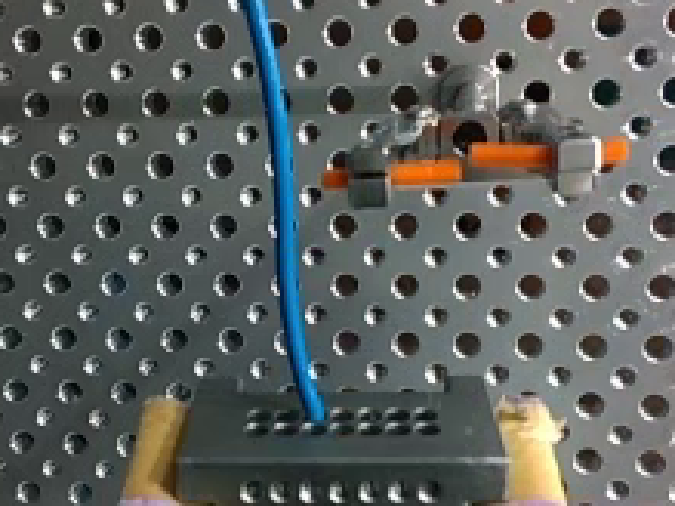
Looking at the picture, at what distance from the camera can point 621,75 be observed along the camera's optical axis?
0.273m

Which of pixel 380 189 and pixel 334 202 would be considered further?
pixel 334 202

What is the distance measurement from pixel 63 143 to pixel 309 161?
0.268 ft

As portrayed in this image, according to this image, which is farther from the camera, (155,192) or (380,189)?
(155,192)

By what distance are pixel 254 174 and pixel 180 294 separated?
0.049 m

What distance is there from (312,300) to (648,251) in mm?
107

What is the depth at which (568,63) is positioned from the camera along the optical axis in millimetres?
280

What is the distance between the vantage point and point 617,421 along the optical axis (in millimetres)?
302

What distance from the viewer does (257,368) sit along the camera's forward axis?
0.319 m

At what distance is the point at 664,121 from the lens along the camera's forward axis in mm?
275

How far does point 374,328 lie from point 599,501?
0.096m

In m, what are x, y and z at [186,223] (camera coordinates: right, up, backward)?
(-0.050, 0.010, -0.305)

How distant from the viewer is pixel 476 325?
11.86 inches

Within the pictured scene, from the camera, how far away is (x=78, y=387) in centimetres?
32.9

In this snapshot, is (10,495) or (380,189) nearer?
(380,189)

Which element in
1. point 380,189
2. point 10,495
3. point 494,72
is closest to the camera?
point 380,189

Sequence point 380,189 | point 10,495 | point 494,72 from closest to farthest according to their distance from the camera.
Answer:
point 380,189, point 494,72, point 10,495

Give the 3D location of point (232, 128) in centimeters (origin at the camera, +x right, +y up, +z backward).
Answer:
(-3.3, 3.9, -29.5)

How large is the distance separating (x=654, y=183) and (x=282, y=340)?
12.9 centimetres

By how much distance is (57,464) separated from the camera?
33.8 centimetres

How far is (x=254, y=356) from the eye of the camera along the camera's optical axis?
1.027ft

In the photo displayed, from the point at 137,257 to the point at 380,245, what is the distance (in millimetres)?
83

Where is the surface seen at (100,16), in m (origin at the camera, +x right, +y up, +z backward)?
(-0.074, 0.073, -0.292)
